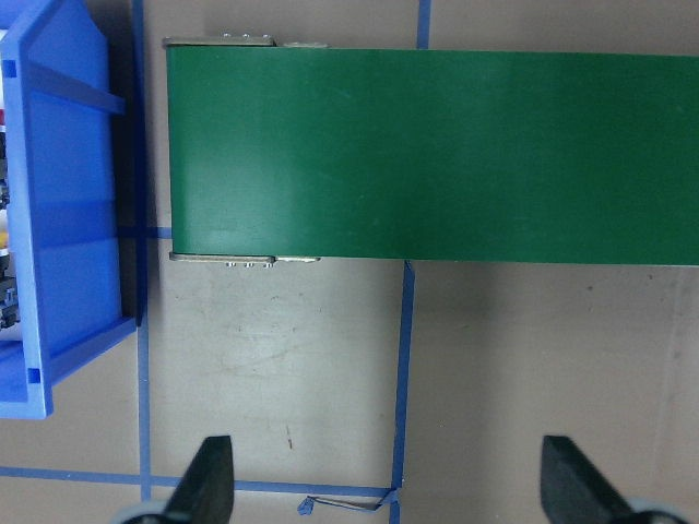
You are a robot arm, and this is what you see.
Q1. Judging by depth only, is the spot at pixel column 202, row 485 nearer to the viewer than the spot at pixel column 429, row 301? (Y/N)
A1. Y

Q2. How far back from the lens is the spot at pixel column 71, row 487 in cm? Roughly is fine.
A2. 49 centimeters

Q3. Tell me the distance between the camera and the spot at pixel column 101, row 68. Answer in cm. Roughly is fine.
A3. 41 centimeters

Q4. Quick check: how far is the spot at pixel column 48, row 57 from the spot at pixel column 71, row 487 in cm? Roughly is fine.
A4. 39 centimeters

